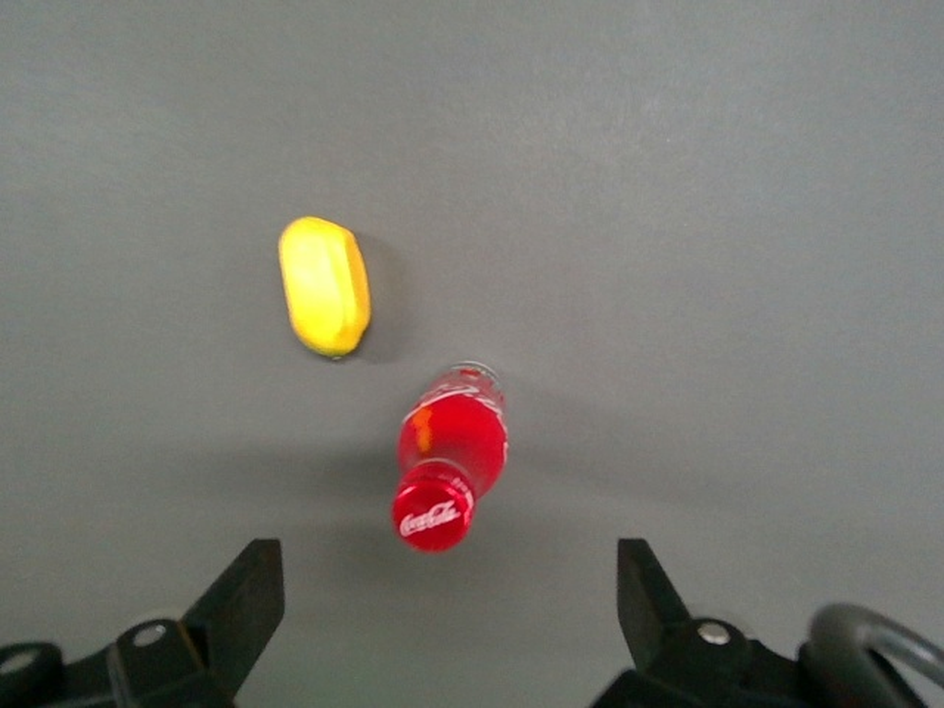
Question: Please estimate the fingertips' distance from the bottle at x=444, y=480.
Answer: roughly 3.2 cm

